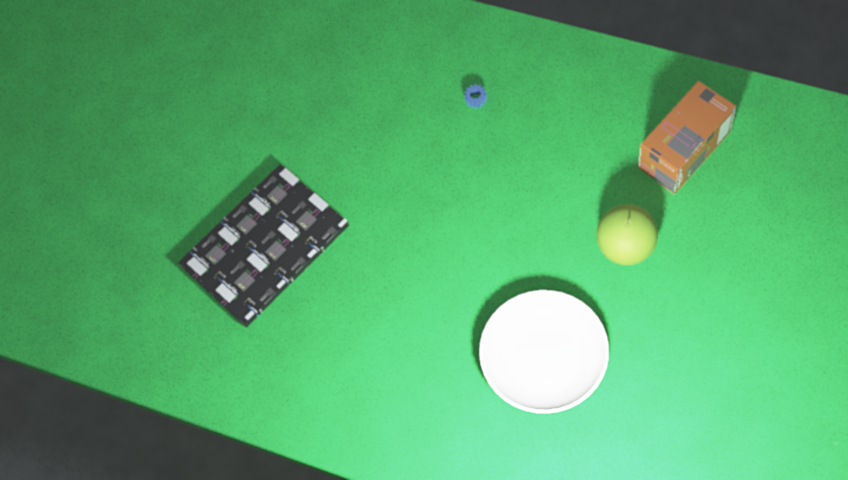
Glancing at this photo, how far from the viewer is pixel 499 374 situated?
1.67 metres

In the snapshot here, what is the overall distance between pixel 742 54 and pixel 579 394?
129.5cm

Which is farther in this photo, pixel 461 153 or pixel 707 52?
pixel 707 52

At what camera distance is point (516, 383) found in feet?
5.49

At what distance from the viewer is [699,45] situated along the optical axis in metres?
2.71

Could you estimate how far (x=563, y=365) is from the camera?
1.68 metres

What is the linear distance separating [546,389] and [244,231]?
1.565 feet

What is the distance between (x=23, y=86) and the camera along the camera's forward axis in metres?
1.95

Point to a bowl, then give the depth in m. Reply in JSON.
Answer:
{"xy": [544, 351], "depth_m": 1.689}

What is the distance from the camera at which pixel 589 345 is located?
1675 millimetres

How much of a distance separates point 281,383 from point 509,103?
515 millimetres

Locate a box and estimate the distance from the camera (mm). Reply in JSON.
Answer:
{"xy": [686, 137], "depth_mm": 1706}

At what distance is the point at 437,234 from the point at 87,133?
21.86 inches

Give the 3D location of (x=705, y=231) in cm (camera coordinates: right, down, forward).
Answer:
(38.0, -1.1, 173.2)

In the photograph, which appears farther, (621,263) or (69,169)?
(69,169)

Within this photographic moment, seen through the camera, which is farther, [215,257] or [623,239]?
[215,257]

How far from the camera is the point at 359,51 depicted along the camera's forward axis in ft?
6.26

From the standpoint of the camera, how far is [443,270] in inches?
69.08

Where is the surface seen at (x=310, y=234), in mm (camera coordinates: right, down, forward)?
(-158, -8, 1783)
